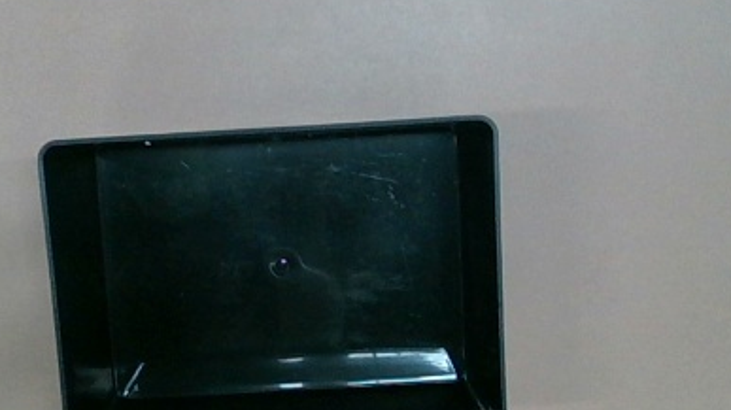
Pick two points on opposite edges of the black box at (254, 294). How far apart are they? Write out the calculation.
Actual size ≈ 32.2 cm
Edge pixels: (53, 305), (500, 281)
Size in pixels = sqrt((500 - 53)^2 + (305 - 281)^2) = 448 px
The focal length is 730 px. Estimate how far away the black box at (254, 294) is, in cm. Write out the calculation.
Distance = focal length * actual size / size in pixels = 730 * 32.2 / 448 = 52.5 cm
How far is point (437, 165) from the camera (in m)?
0.604
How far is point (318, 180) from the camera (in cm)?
60.8
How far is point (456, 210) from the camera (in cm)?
60.8
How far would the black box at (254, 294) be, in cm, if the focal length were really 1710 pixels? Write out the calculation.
Distance = focal length * actual size / size in pixels = 1710 * 32.2 / 448 = 122.9 cm
